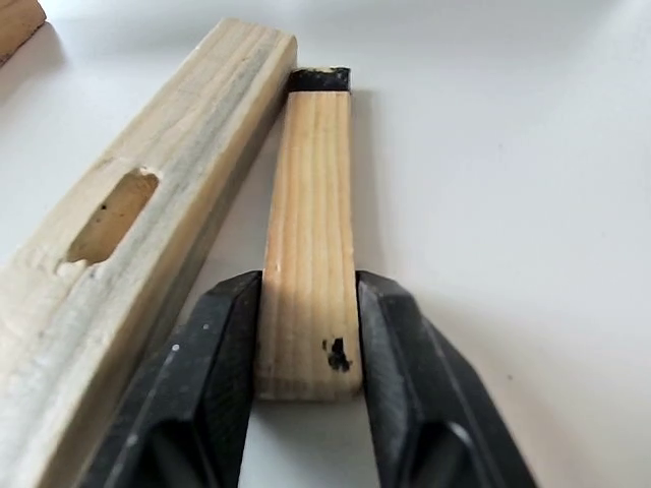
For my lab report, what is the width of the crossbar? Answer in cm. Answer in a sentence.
The crossbar has a width of 2.7 cm.

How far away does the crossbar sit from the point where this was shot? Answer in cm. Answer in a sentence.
In this image, the depth of the crossbar is roughly 10.5 cm.

